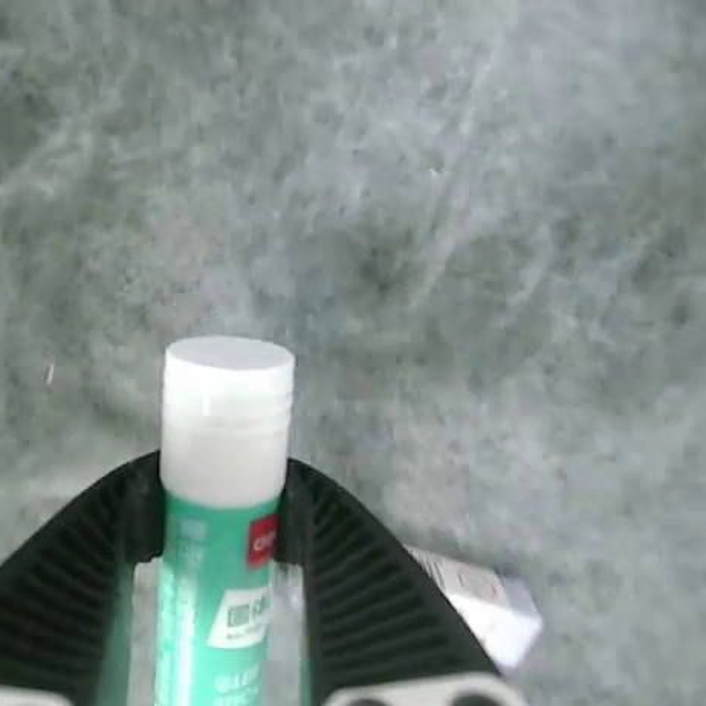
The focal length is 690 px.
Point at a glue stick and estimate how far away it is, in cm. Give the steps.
Location: (226, 405)
Endpoints: (166, 533), (274, 539)
Size in pixels = √((274 - 166)² + (539 - 533)²) = 108 px
Physical size ≈ 1.9 cm
Distance = focal length · physical size / size in pixels = 690 · 1.9 / 108 = 12.1 cm
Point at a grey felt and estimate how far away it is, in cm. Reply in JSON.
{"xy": [468, 202], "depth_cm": 13.5}
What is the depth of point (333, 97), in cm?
12.7
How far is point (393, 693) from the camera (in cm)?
7.6
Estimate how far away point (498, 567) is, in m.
0.176
